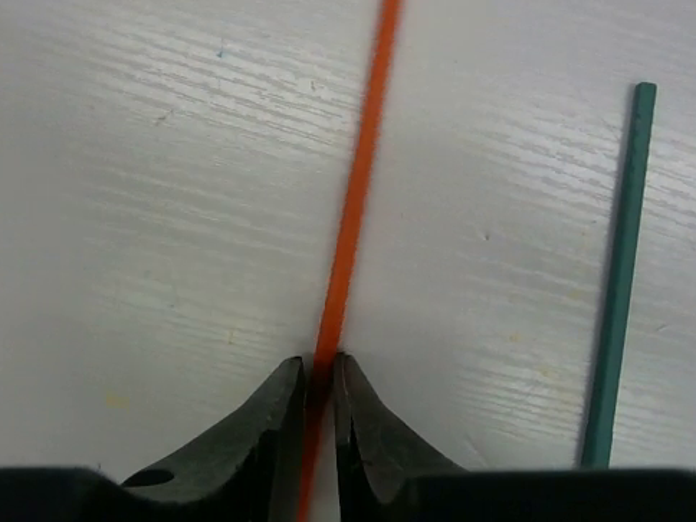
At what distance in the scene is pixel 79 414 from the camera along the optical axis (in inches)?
6.11

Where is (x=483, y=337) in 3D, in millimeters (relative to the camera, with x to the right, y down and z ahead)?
(35, 20, 148)

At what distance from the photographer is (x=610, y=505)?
1.26 inches

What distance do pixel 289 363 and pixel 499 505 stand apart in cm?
10.7

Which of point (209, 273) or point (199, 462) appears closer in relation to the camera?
point (199, 462)

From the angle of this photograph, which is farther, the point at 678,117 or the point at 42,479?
the point at 678,117

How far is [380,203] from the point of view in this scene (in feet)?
0.471

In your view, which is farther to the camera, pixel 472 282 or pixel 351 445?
pixel 472 282

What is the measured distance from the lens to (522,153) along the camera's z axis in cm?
14.1

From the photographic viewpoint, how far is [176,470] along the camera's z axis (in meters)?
0.074

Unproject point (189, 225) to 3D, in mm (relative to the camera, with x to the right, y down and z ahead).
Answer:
(-41, -9, 146)

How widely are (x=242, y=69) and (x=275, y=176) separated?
0.027 m

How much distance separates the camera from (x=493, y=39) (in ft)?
0.450

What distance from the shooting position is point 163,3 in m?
0.139

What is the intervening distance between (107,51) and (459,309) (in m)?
0.109

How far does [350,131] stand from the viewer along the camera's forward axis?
0.464ft

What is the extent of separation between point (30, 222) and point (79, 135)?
0.027 meters

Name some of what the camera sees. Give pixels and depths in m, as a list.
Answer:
- green stick (617, 266): 0.143 m
- red stick (358, 186): 0.143 m
